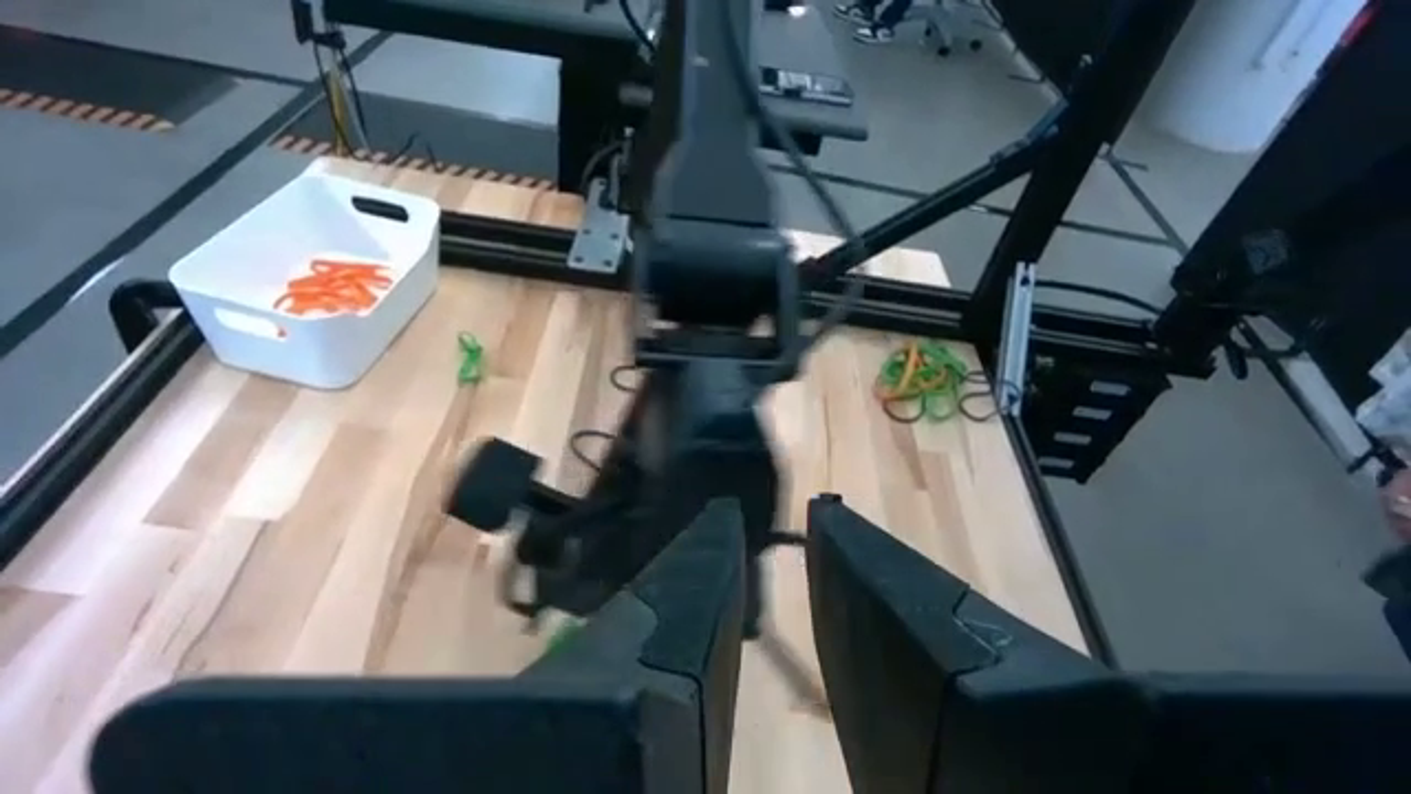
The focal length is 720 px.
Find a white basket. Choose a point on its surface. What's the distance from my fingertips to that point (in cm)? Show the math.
Where the fingertips would meet: at (777, 529), depth ≈ 11.0 cm
White basket: at (305, 223), depth ≈ 66.8 cm
Forward = object depth - fingertip depth = 66.8 - 11.0 = 55.8 cm
Right of the fingertips ≈ -39.3 cm
Down from the fingertips ≈ -18.9 cm
Straight-line distance = √(forward² + right² + down²) = √(55.8² + (-39.3)² + (-18.9)²) = 70.8 cm
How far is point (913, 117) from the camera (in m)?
3.71
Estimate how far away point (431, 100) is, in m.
2.94
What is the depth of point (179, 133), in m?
2.46
